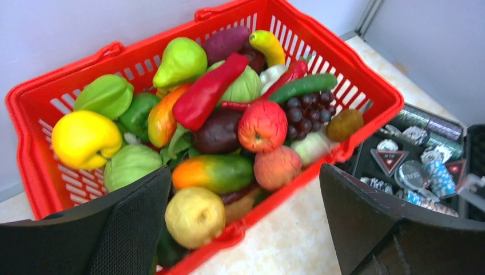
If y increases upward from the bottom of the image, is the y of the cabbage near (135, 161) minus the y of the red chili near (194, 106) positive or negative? negative
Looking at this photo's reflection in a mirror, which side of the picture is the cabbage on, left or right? right
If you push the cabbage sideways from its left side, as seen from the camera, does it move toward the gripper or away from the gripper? toward the gripper
